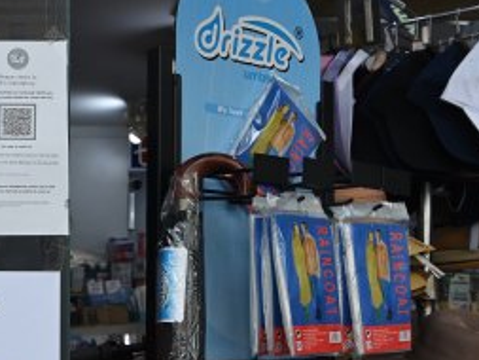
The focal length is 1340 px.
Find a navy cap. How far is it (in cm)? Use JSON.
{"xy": [447, 112], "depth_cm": 237.4}
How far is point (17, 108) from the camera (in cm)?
155.8
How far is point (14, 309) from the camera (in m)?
1.55
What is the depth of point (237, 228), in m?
2.11
